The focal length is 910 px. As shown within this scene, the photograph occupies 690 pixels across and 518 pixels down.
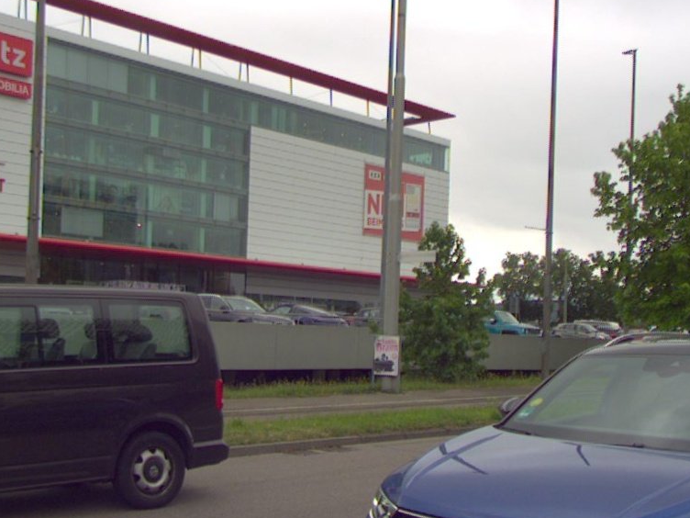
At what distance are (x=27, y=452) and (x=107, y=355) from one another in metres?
1.10

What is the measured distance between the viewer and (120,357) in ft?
25.1

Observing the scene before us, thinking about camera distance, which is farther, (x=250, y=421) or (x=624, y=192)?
(x=624, y=192)

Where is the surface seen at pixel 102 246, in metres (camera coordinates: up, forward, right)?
(1.03, 75.61, -20.54)

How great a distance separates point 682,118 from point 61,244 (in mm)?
51485

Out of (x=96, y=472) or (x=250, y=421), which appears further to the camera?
(x=250, y=421)

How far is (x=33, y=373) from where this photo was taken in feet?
23.4

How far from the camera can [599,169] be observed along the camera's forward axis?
117 ft

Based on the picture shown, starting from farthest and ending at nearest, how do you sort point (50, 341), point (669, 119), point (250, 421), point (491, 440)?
point (669, 119), point (250, 421), point (50, 341), point (491, 440)

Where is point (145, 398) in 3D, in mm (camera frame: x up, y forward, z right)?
(-1182, 7848, -1764)

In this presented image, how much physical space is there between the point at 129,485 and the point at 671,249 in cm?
3016

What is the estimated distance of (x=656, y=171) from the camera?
115 ft

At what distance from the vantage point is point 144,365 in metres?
7.94

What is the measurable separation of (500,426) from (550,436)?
0.33 metres

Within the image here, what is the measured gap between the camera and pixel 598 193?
3589 centimetres

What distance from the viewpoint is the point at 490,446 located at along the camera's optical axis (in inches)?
166

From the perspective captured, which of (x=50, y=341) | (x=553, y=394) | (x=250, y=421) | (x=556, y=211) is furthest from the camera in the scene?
(x=556, y=211)

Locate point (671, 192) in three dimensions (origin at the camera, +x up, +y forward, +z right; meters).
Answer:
(2.23, 34.95, 11.76)

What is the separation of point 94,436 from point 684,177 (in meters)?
31.6

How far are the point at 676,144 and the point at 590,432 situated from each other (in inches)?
1277

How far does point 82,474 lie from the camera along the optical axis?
7385 mm

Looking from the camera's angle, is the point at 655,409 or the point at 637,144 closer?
the point at 655,409

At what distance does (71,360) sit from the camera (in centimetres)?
748
